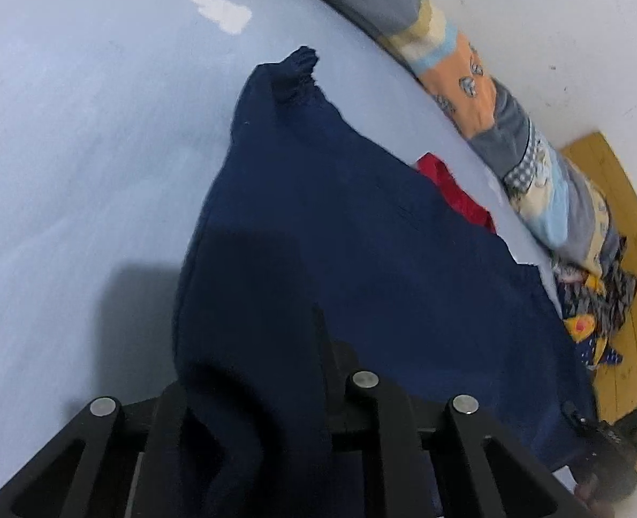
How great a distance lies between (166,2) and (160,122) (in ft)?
0.538

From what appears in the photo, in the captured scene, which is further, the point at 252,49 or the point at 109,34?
the point at 252,49

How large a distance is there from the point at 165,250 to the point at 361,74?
0.368 meters

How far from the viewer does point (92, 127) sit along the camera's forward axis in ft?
0.455

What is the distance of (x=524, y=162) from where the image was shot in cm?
58.5

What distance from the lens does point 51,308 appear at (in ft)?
0.341

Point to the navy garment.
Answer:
(353, 224)

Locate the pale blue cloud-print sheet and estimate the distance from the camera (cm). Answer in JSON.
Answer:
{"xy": [31, 181], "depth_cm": 11.0}

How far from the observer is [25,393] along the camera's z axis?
0.277 feet

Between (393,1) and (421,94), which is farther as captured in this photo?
(421,94)

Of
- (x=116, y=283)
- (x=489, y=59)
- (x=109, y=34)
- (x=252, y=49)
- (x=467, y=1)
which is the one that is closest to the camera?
(x=116, y=283)

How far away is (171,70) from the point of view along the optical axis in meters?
0.188

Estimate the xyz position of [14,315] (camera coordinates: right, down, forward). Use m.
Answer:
(-0.124, 0.027, 0.092)

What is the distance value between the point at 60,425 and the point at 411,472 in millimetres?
130

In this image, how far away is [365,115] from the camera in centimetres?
34.2

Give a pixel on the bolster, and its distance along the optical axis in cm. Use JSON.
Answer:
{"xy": [470, 79], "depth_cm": 50.3}

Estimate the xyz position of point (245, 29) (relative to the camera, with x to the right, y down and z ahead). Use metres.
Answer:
(-0.068, -0.228, 0.266)

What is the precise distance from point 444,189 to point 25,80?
385 millimetres

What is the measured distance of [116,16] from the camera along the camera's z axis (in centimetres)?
16.9

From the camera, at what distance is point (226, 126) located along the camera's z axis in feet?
0.665
